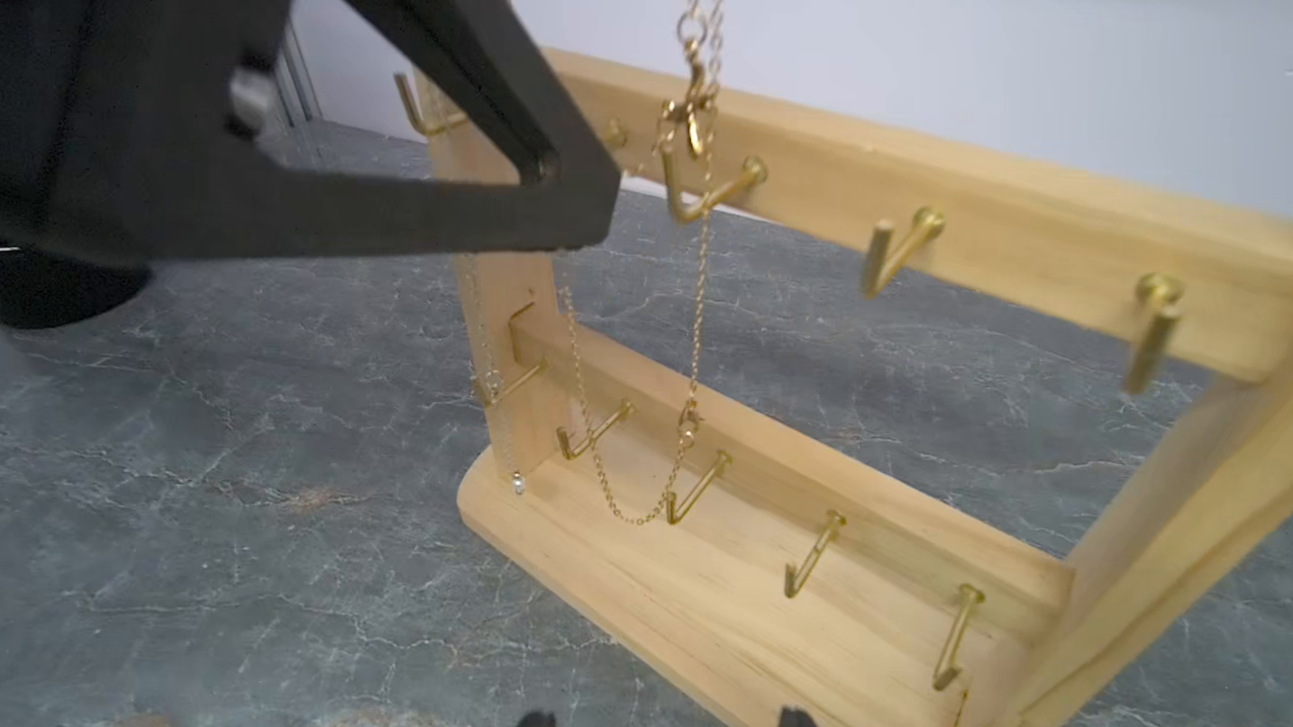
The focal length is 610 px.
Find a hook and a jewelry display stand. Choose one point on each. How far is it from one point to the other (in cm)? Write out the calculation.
Hook: pixel (1156, 289), depth ≈ 10.1 cm
Jewelry display stand: pixel (1246, 293), depth ≈ 9.6 cm
Difference in the image plane ≈ 1.0 cm
Depth difference = 10.1 − 9.6 = 0.5 cm
Total distance = √(difference in the image plane² + depth difference²) = √(1.0² + 0.5²) = 1.1 cm
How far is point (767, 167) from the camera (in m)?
0.127
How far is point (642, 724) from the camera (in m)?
0.220
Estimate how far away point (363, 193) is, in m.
0.083
